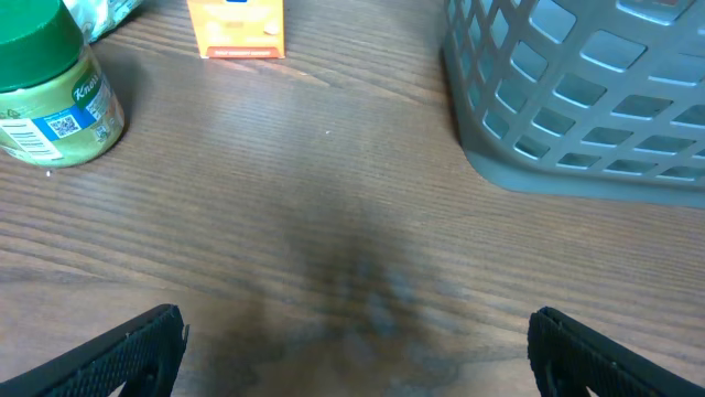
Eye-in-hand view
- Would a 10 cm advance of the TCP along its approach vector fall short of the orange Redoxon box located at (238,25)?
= Yep
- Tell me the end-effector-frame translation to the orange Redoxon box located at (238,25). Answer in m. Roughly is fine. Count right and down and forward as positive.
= [-0.09, -0.07, 0.23]
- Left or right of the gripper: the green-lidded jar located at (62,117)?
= left
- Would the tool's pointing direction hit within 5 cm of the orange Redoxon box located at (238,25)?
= Nope
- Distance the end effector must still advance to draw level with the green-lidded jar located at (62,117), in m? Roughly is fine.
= 0.12
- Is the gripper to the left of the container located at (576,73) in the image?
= Yep
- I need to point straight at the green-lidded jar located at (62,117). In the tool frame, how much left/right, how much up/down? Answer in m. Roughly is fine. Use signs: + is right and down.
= [-0.16, -0.03]
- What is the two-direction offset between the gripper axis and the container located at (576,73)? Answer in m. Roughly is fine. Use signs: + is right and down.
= [0.11, -0.05]
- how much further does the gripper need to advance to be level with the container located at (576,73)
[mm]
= 112
